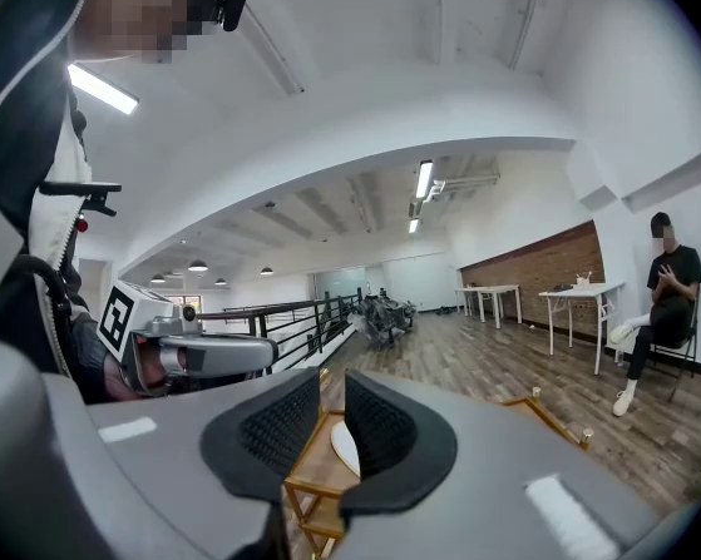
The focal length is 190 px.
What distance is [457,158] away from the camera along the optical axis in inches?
112.31

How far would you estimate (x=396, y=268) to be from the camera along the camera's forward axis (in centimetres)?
602.6

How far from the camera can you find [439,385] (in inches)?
69.14

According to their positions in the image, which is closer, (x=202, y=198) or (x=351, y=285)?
(x=202, y=198)

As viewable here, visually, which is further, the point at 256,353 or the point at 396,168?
the point at 396,168

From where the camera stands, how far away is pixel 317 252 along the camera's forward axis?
237.03 inches

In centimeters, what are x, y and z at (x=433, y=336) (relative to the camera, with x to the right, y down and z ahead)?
(164.6, 111.7, 356.2)

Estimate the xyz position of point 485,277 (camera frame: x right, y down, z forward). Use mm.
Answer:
(3452, -46, 4328)

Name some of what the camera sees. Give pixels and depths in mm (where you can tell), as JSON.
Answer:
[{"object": "slipper", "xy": [342, 447], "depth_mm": 393}, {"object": "cart", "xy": [306, 467]}]

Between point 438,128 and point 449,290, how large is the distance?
5.330 meters

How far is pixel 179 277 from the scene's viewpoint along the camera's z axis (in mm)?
4674

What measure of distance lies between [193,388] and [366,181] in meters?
4.285

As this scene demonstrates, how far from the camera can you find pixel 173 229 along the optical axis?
1975 mm

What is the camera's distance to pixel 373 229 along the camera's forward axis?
5.994 meters

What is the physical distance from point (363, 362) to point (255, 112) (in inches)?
149.25

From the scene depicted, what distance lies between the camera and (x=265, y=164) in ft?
5.320

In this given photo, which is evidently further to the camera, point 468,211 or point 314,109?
point 468,211

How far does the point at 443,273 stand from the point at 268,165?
5720mm
